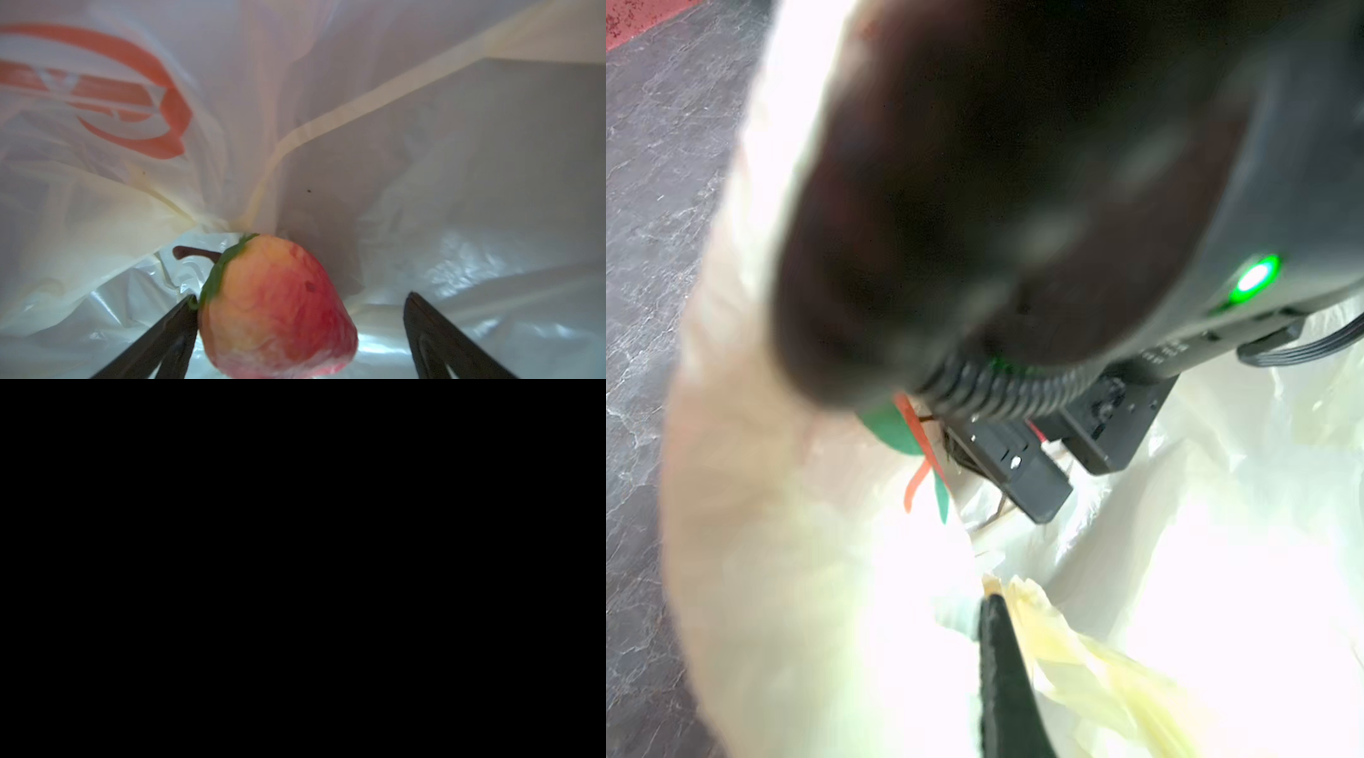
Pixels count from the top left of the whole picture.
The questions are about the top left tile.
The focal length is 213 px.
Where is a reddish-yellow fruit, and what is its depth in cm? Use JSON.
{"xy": [279, 312], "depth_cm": 8.3}
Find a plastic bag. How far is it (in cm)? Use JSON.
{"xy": [427, 147], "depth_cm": 11.2}
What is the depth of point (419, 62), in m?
0.110
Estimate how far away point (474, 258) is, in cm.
11.2
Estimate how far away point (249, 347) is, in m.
0.079
